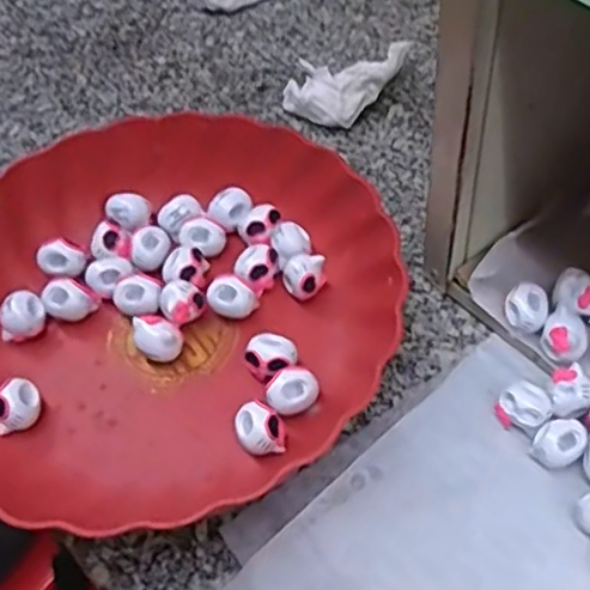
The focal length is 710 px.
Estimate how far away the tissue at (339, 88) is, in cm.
46.7
